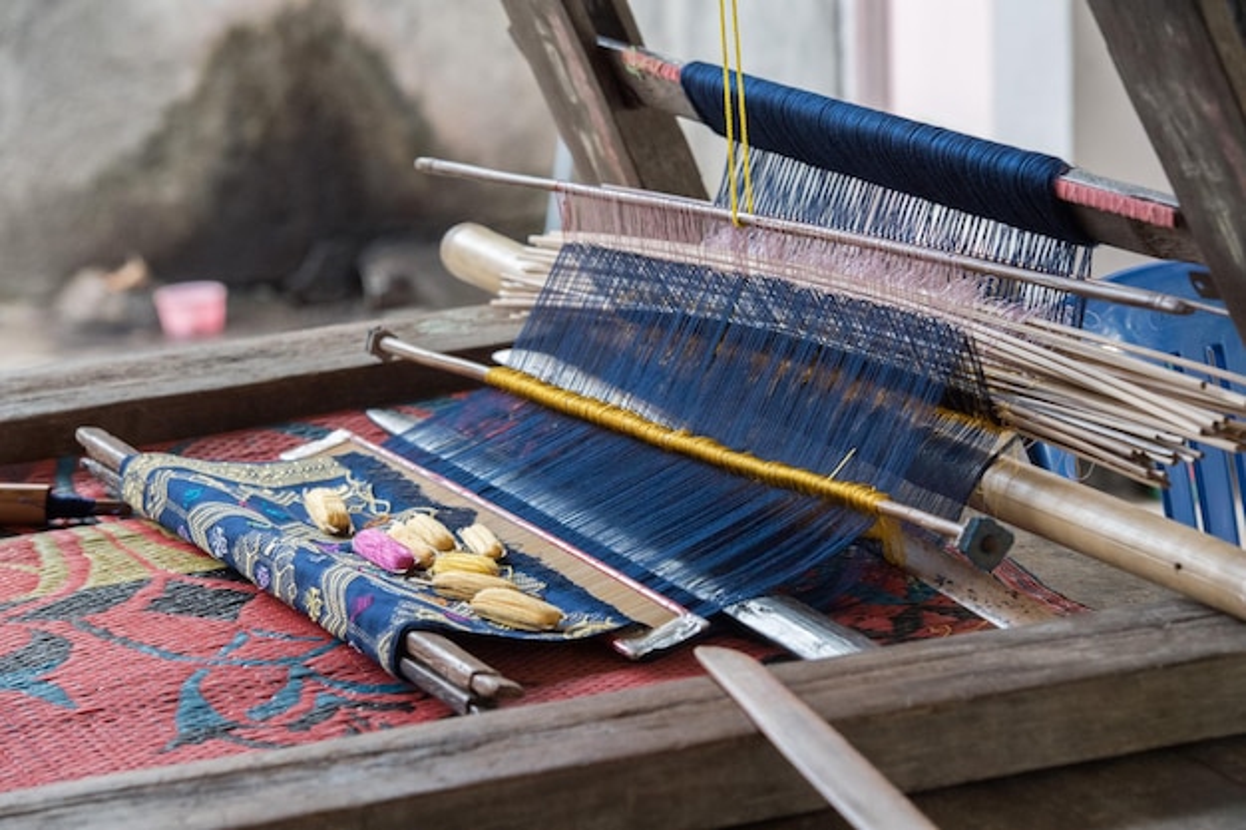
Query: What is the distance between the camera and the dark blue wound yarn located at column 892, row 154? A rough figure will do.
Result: 286 cm.
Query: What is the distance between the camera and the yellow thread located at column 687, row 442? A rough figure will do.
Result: 289 cm.
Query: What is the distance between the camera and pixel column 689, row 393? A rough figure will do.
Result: 298 cm.
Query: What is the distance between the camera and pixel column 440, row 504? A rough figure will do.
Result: 302 cm.
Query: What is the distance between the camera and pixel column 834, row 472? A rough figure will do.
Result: 275 cm.
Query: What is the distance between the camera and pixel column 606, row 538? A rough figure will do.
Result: 286 cm.
